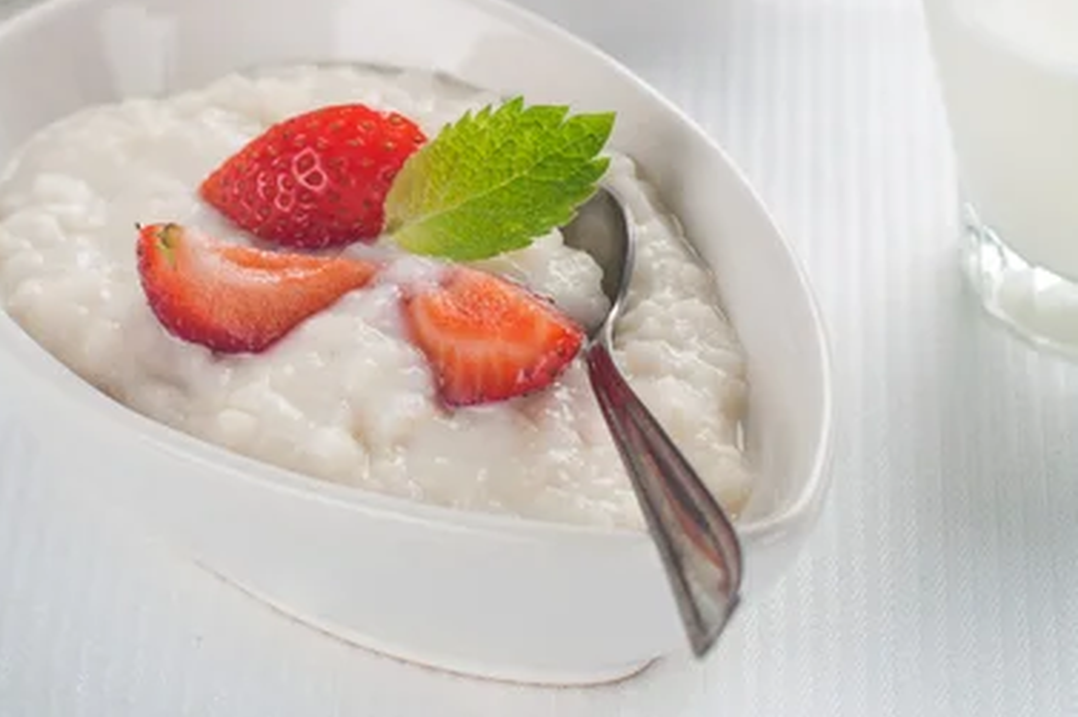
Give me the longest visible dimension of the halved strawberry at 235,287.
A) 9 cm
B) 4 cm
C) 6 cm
B

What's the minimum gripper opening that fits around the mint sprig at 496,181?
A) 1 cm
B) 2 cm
B

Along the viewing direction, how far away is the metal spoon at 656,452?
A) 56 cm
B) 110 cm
A

